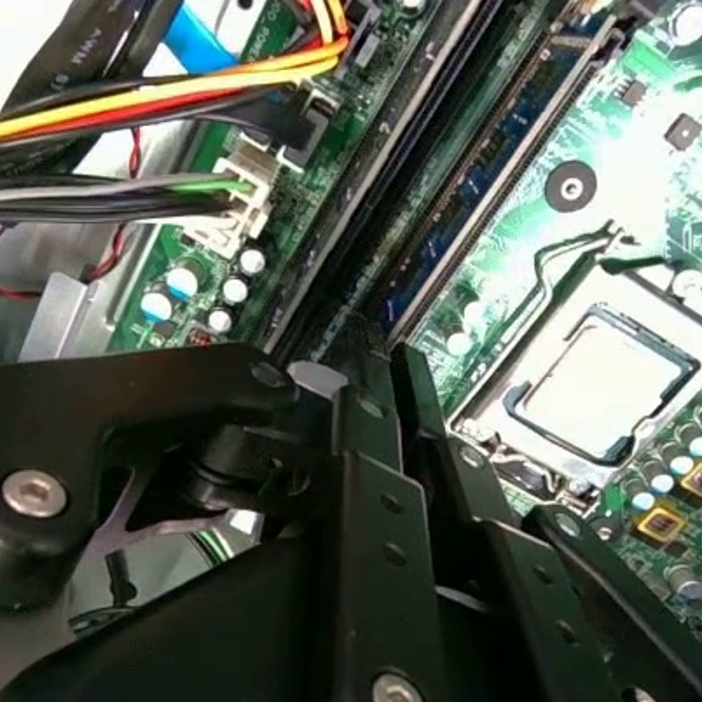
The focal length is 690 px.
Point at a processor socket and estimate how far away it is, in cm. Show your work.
Pixel: (617, 357)
Edges: (515, 450), (668, 297)
Apparent size = √((668 - 515)² + (450 - 297)²) = 216 px
Physical size ≈ 5.5 cm
Depth = focal length · physical size / apparent size = 690 · 5.5 / 216 = 17.6 cm
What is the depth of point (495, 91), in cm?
14.9
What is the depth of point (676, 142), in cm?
15.4
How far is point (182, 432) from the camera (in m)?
0.10
